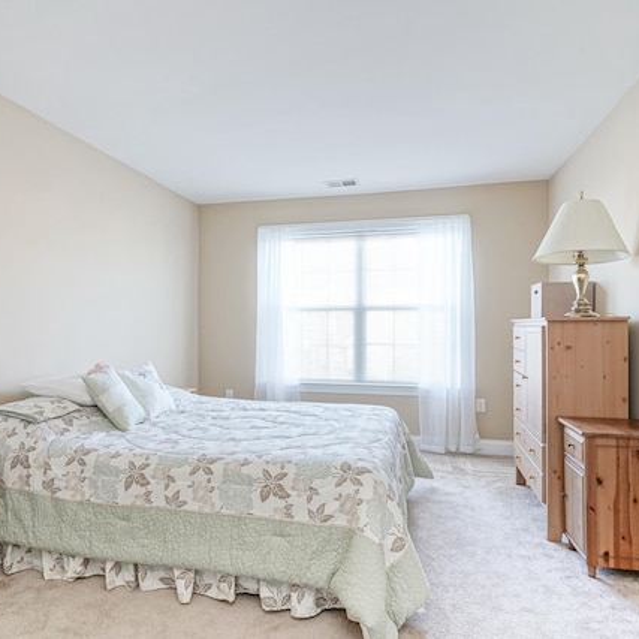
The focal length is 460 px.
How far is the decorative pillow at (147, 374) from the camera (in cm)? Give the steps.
Edges: (126, 370), (164, 384)
Physical size ≈ 29.2 cm
Size in pixels = √((164 − 126)² + (384 − 370)²) = 40 px
Depth = focal length × physical size / size in pixels = 460 × 29.2 / 40 = 335.8 cm
